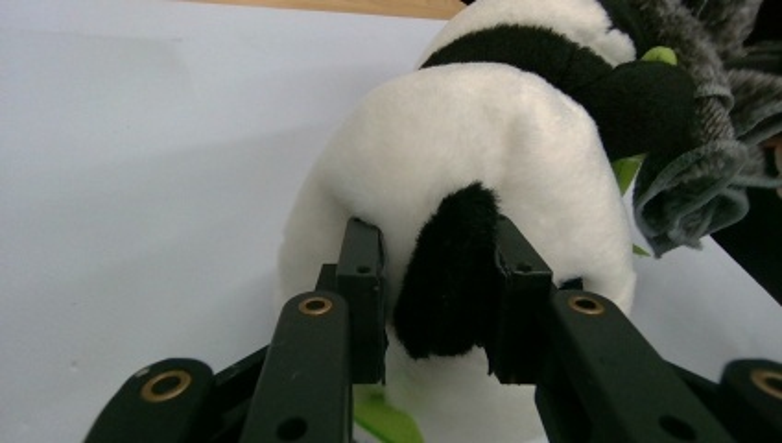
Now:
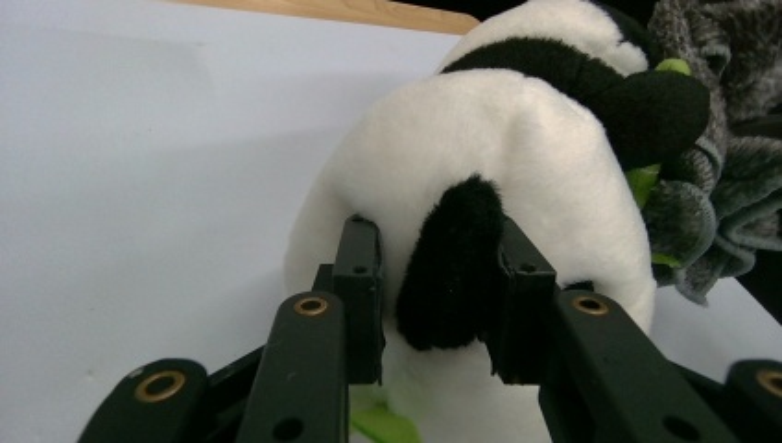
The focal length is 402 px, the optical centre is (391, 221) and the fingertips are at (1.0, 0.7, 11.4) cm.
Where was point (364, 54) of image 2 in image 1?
[346, 44]
